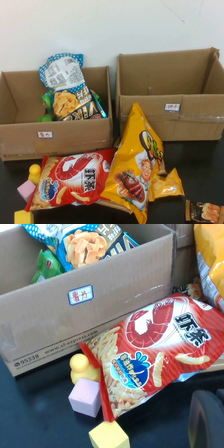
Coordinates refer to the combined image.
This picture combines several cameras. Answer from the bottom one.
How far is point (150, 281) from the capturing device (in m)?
0.462

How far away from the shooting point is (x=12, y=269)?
1.909ft

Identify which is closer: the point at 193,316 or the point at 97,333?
the point at 193,316

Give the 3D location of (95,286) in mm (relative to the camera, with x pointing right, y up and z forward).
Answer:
(-25, 74, 418)

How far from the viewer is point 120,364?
1.228 feet

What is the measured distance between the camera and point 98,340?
1.431 ft

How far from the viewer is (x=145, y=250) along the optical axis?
0.421 m

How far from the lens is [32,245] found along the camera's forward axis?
22.37 inches

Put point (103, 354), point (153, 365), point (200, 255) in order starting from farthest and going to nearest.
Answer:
point (200, 255) > point (103, 354) > point (153, 365)

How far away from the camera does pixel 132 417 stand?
1.302 ft

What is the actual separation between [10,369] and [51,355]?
0.227 feet

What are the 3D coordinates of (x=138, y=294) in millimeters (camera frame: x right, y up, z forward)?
(43, 68, 467)

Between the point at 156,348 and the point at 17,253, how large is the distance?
1.195 ft

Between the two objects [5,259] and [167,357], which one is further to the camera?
[5,259]

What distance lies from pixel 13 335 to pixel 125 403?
189mm

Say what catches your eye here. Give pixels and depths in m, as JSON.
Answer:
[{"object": "box", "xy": [37, 322], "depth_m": 0.411}]

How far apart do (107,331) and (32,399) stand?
0.521 ft

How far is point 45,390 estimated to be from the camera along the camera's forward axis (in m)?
0.446
